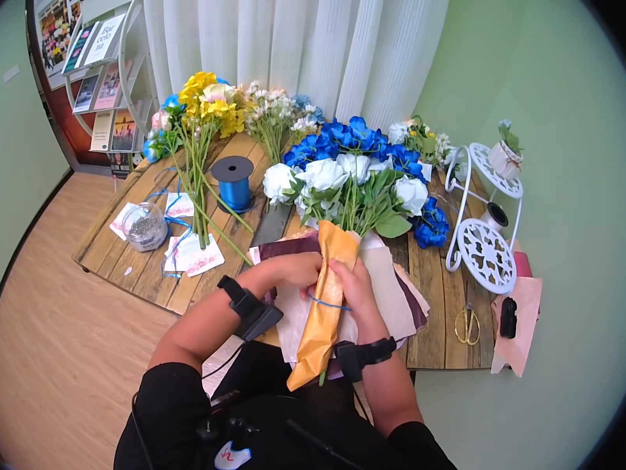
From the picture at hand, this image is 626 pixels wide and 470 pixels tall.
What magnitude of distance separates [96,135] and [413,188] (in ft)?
4.834

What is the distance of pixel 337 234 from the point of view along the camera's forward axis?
41.9cm

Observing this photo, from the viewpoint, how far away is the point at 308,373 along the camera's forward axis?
0.310 metres

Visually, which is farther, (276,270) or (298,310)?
(298,310)

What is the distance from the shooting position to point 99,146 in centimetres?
83.6

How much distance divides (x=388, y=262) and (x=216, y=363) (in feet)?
2.887

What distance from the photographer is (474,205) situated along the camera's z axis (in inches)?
27.42

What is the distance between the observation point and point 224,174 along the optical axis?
0.460 m

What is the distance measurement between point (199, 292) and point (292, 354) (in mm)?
198

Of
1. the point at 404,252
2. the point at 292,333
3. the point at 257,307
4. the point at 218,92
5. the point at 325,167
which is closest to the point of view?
the point at 257,307

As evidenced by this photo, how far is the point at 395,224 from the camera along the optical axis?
484 mm

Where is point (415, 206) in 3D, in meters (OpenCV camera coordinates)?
(0.209, -0.057, 0.457)

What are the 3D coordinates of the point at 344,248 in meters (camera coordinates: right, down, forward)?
(0.054, 0.023, 0.409)

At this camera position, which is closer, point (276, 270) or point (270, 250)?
point (276, 270)

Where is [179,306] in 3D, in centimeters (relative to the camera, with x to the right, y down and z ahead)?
(-23.5, 12.9, 36.7)

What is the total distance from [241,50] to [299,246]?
2.476 ft

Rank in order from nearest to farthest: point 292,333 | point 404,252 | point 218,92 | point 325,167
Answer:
1. point 292,333
2. point 325,167
3. point 404,252
4. point 218,92

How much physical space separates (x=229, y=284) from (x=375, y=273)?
288mm

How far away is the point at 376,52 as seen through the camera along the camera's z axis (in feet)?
1.995

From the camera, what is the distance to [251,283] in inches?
12.44

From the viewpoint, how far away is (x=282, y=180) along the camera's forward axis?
45.6 centimetres

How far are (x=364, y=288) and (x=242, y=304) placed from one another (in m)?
0.184

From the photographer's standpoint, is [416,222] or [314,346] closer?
[314,346]
